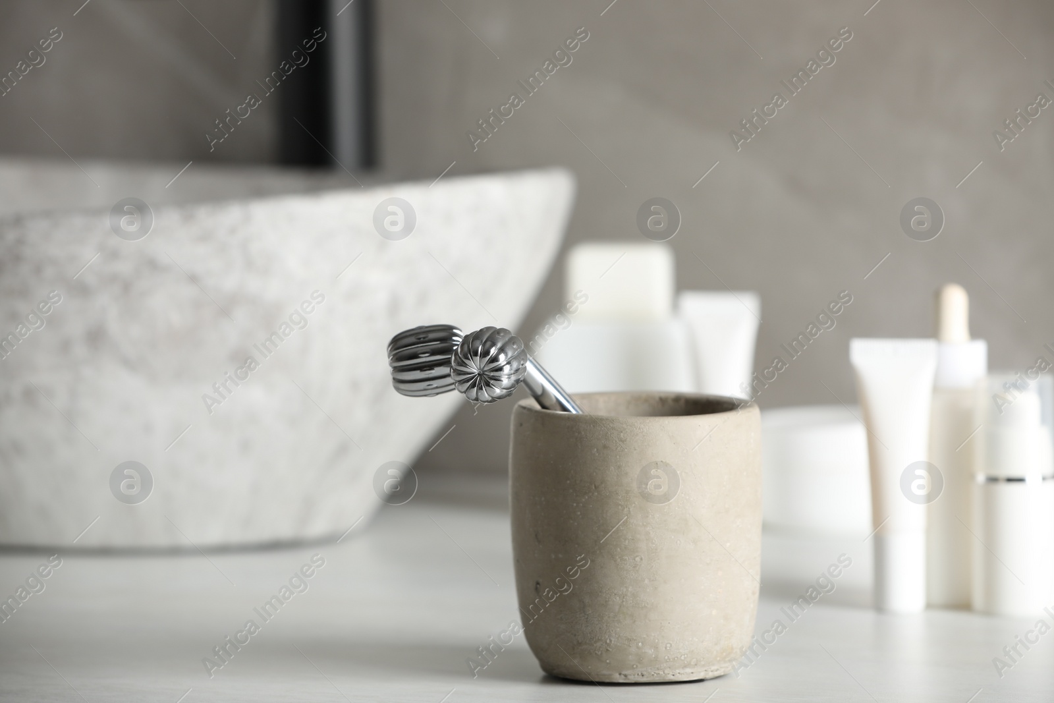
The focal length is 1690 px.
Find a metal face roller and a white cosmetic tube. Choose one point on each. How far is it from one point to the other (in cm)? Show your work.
Metal face roller: pixel (470, 367), depth ≈ 51.8 cm
White cosmetic tube: pixel (898, 462), depth ≈ 64.1 cm
Difference in the image plane ≈ 16.2 cm
Depth difference = 64.1 - 51.8 = 12.3 cm
Distance = √(difference in the image plane² + depth difference²) = √(16.2² + 12.3²) = 20.3 cm
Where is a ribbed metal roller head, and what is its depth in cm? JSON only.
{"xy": [489, 365], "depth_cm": 51.7}
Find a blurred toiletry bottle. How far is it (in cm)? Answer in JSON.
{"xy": [952, 448], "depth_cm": 64.7}
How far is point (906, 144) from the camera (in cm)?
87.2
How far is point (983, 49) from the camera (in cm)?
85.1
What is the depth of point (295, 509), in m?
0.777
